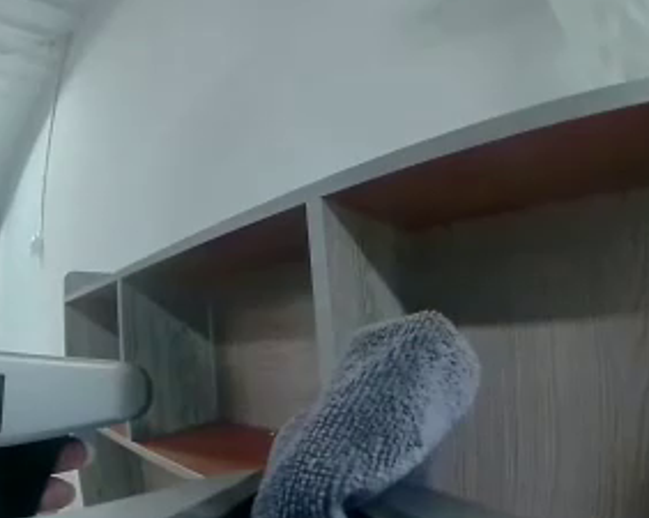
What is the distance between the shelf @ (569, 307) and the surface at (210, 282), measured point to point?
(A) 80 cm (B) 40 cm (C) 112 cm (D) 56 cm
(B)
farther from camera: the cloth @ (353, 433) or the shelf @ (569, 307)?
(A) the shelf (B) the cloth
(A)
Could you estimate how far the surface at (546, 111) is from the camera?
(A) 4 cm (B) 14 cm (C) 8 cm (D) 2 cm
(B)
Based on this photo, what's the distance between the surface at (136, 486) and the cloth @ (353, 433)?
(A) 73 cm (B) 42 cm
(A)
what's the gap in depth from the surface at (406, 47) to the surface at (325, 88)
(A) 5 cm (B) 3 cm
(A)
